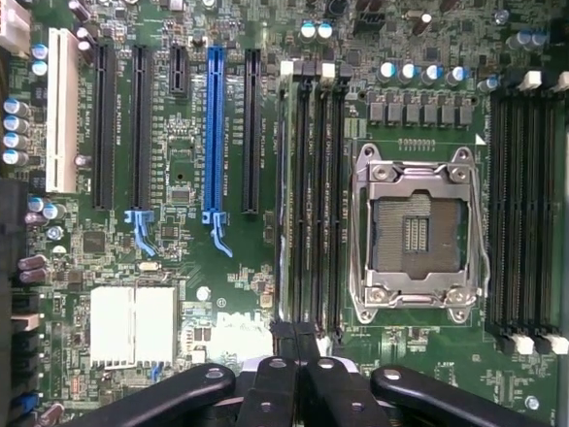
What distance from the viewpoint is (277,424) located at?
0.255 feet

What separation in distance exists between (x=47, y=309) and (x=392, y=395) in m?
0.197

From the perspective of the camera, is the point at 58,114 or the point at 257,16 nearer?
the point at 58,114

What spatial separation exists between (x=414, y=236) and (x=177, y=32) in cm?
17.8

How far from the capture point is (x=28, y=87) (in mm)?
209

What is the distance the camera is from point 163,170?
215mm

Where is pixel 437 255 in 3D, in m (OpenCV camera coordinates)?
(0.089, 0.024, 0.222)

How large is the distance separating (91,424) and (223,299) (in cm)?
14.0

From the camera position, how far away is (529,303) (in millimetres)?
225

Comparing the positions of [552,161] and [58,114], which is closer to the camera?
[58,114]

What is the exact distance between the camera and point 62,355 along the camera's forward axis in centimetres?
21.1

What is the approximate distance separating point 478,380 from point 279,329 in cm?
15.5

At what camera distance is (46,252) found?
0.690 feet

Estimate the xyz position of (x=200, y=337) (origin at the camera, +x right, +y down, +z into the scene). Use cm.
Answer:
(-4.8, 7.0, 21.6)

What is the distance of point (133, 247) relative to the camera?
0.701 ft

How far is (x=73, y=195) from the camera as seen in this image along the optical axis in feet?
0.692

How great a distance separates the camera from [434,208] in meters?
0.221

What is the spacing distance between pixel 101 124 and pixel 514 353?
0.261 meters

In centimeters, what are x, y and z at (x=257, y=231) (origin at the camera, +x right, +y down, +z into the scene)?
(-1.5, 1.0, 21.8)

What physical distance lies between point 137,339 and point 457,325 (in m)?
0.183
